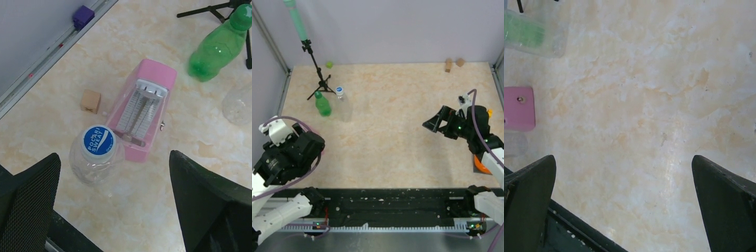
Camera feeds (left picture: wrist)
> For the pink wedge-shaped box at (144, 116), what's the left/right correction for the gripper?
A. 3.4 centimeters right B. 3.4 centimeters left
A. 3.4 centimeters right
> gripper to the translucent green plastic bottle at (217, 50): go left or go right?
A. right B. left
A. right
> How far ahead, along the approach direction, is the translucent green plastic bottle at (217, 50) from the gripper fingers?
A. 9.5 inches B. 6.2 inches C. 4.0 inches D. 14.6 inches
A. 9.5 inches
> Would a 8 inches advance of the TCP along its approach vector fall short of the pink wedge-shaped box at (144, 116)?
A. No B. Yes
A. No
